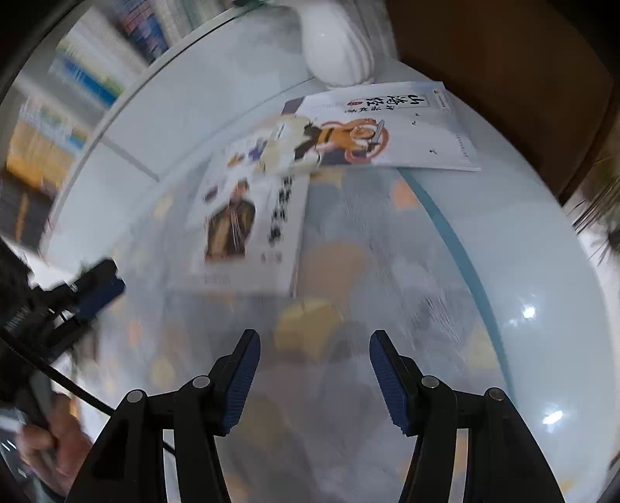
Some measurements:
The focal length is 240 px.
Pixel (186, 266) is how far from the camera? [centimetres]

About 23.9 cm.

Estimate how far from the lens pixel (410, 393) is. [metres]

About 0.070 m.

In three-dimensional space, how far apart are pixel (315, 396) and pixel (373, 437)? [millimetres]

About 50 mm.

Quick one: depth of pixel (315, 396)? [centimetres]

About 14.7 cm.

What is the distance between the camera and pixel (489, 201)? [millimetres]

About 134 mm.

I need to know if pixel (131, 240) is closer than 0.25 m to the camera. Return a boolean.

False

